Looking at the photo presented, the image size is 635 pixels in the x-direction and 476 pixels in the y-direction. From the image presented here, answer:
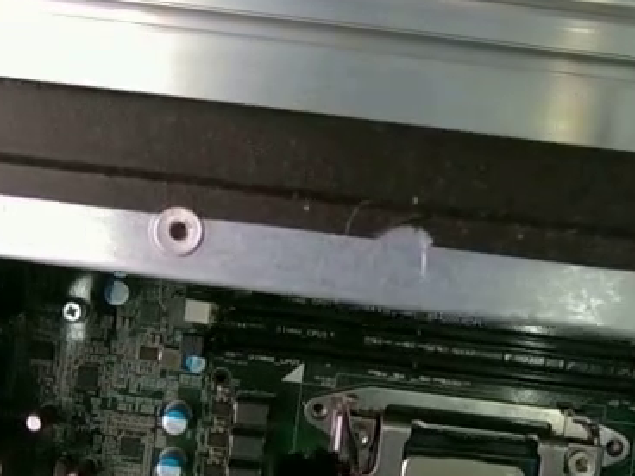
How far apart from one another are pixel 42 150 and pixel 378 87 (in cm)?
19.4

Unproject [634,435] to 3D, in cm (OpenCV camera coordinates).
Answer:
(10.0, 6.2, 23.0)

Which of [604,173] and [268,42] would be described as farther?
[268,42]

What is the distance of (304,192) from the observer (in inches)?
2.71

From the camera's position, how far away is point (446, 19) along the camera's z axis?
246 millimetres

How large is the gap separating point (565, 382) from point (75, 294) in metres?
0.158

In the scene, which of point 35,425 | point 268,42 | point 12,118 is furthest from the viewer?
point 268,42

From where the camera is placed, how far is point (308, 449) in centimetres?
22.3

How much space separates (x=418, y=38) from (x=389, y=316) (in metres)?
0.101

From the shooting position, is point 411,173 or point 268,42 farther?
point 268,42

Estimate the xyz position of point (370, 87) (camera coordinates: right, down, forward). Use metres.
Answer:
(0.019, -0.055, 0.247)

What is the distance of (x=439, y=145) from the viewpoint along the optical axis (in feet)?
0.224

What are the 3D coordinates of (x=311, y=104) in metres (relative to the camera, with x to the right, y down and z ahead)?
(-0.002, -0.049, 0.247)

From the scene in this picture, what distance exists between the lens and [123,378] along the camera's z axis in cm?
21.7

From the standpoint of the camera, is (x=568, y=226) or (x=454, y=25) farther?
(x=454, y=25)

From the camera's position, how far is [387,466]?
21.7 centimetres

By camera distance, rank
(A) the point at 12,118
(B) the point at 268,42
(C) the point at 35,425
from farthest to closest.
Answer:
(B) the point at 268,42 > (C) the point at 35,425 > (A) the point at 12,118

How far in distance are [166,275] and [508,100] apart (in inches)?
8.23

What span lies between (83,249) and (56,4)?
0.674 ft

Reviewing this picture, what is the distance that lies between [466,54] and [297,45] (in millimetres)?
61

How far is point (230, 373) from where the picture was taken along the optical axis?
22.0 centimetres

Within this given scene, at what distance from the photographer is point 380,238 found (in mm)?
70

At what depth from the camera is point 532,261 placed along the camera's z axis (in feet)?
0.235
